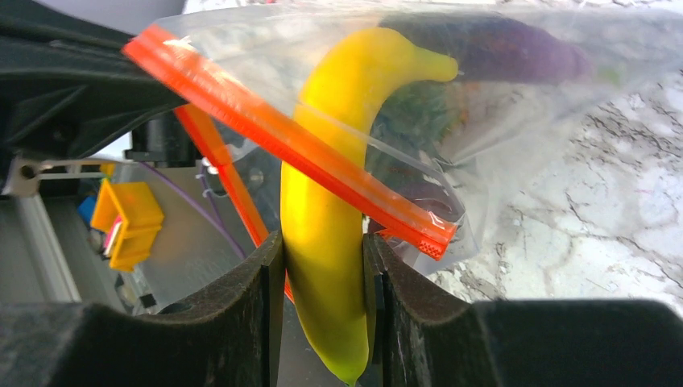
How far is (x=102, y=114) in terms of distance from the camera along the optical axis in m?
0.141

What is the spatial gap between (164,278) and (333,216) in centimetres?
72.6

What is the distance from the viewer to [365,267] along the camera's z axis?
0.406ft

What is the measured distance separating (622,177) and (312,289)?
0.261 m

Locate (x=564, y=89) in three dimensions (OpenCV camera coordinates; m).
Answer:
(0.176, -0.085, 0.277)

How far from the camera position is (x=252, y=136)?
11.3 centimetres

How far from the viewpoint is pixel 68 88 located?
121 millimetres

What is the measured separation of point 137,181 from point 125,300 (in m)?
1.814

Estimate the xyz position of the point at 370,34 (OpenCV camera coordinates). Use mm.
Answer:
(11, -69, 148)

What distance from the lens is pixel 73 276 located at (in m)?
2.221

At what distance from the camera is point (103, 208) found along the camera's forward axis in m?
0.706

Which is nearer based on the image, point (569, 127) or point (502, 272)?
point (569, 127)

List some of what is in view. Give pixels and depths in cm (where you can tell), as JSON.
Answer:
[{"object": "yellow banana", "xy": [324, 234], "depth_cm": 12.7}, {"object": "bag", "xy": [498, 89]}]

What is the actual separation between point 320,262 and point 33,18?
12.0cm

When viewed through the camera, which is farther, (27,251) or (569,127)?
(27,251)

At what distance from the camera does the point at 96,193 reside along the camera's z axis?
7.910 ft

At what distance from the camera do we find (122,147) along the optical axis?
414 millimetres

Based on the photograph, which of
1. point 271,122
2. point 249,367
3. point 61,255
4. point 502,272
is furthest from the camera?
point 61,255
